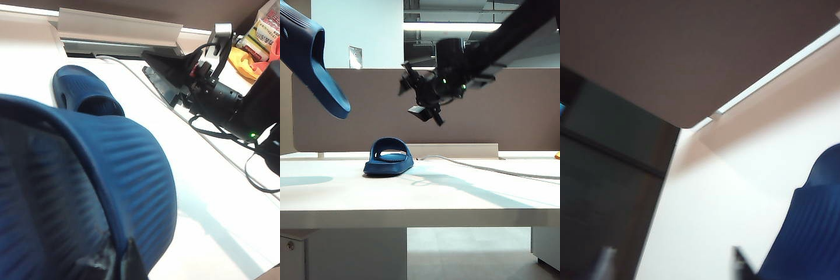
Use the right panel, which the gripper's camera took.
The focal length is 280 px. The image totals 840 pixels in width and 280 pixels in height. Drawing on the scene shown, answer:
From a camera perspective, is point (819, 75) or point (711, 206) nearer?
point (819, 75)

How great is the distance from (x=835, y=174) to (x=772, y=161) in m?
0.16

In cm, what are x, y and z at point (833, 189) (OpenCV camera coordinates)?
(9.5, 3.5, 20.4)

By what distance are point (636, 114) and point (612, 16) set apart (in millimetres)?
2924

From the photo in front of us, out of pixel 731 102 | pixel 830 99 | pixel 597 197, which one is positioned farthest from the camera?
pixel 597 197

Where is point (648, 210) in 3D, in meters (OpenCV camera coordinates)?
(-0.546, 0.739, 3.015)

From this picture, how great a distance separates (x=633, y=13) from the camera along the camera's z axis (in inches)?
16.43

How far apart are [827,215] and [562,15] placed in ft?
1.52

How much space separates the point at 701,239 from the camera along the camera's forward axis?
0.44 m

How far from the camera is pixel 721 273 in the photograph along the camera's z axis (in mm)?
365

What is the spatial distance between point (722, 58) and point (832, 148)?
0.860ft

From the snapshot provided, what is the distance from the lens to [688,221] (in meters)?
0.51

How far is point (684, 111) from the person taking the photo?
2.023 ft

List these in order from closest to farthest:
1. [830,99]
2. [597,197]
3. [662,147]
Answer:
1. [830,99]
2. [597,197]
3. [662,147]

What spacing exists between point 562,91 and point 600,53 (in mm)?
2796

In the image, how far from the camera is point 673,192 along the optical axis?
2.073 ft

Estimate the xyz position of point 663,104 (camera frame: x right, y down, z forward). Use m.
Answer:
(-0.079, -0.076, 0.612)

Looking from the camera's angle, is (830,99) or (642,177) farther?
(642,177)

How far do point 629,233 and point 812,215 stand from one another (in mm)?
2911

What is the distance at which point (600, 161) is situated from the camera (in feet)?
9.65

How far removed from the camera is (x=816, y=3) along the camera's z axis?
347 millimetres

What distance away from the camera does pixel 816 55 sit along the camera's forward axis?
398 millimetres

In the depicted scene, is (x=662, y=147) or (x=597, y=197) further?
(x=662, y=147)
